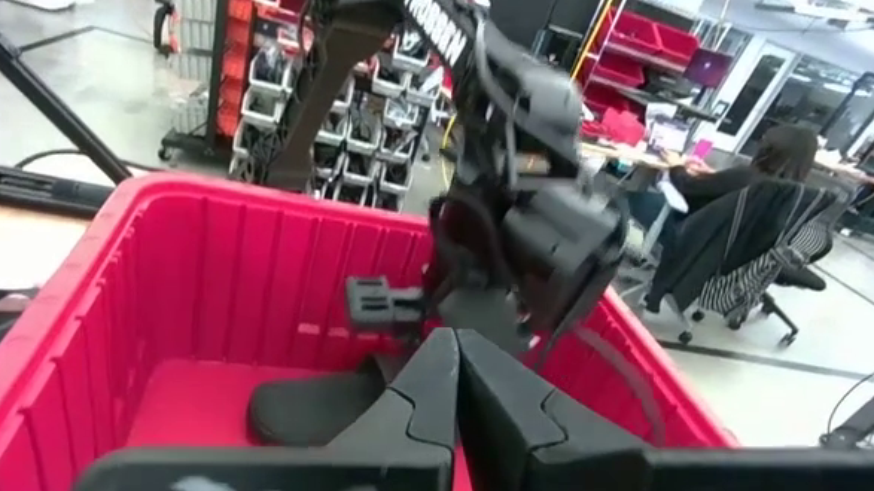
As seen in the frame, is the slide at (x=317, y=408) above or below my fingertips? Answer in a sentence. In the frame, the slide at (x=317, y=408) is below the fingertips.
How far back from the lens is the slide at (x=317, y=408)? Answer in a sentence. In camera coordinates, the slide at (x=317, y=408) has a depth of 0.468 m.
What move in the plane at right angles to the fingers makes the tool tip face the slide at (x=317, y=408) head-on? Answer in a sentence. Centering the claw on the slide at (x=317, y=408) means moving it 0.096 m to the left and 0.240 m down.
